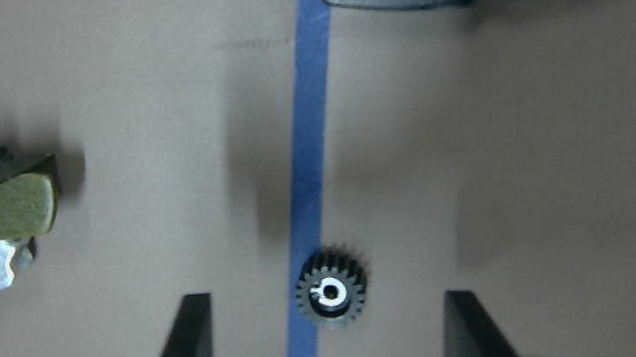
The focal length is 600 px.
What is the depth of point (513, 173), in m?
0.179
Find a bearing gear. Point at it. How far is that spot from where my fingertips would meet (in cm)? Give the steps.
Where the fingertips would meet: at (326, 322), depth ≈ 16.0 cm
Bearing gear: at (332, 279), depth ≈ 18.7 cm
Ahead = object depth − fingertip depth = 18.7 − 16.0 = 2.7 cm
Right of the fingertips ≈ 0.4 cm
Down from the fingertips ≈ -0.4 cm
Straight-line distance = √(ahead² + right² + down²) = √(2.7² + 0.4² + (-0.4)²) = 2.8 cm
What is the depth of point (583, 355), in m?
0.188
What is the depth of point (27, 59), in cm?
19.7
